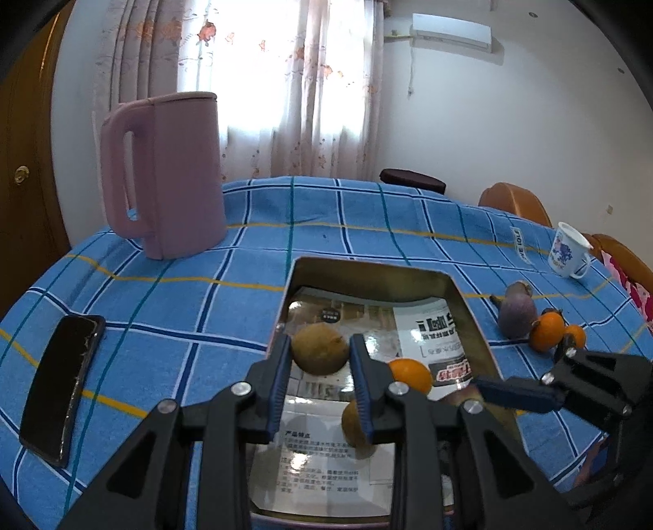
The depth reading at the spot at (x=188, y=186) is 0.9 feet.
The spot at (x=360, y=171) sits 7.1 feet from the camera.
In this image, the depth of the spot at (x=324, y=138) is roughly 5.1 feet.
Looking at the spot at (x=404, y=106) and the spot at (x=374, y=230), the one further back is the spot at (x=404, y=106).
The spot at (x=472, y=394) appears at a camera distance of 0.3 feet.
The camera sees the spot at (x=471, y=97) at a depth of 5.2 feet.
